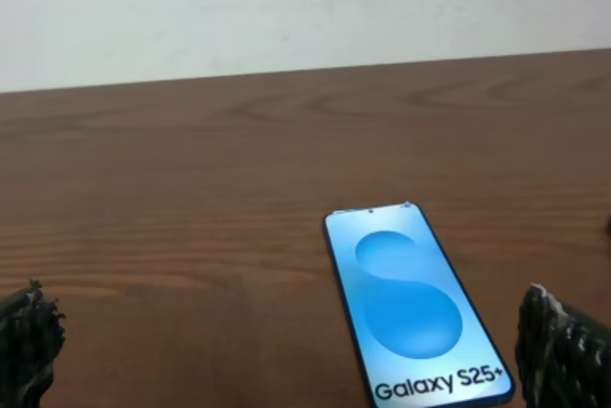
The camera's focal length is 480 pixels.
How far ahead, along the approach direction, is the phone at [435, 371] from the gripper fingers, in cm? About 10.7 cm
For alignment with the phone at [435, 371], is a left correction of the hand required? No
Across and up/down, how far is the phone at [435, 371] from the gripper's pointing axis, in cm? Right by 7.6 cm; down by 14.5 cm
